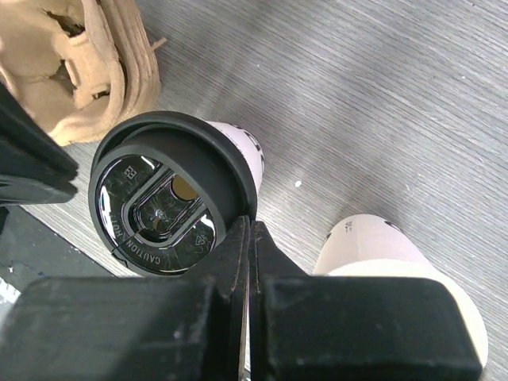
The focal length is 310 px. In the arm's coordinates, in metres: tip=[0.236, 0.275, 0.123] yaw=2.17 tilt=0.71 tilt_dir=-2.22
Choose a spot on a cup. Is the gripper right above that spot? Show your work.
Cup: at (175, 175)
Where the gripper would land: (287, 185)
Gap right in the picture ≈ -0.031 m
Gap up in the picture ≈ 0.026 m
Picture right, in the arm's axes = (cos(yaw), sin(yaw)) = (cos(2.17), sin(2.17)) = (-0.564, 0.826)
Picture up, in the arm's axes = (-sin(yaw), cos(yaw)) = (-0.826, -0.564)
Move = gap right × picture right + gap up × picture up = -0.031 × (-0.564, 0.826) + 0.026 × (-0.826, -0.564) = (-0.004, -0.040) m
Goal = tip + move = (0.236, 0.275) + (-0.004, -0.040) = (0.232, 0.235) m
Length of the move = √((-0.004)² + (-0.040)²) = 0.040 m
Lined up (within 0.02 m)? 0.040 ≥ 0.02, so no
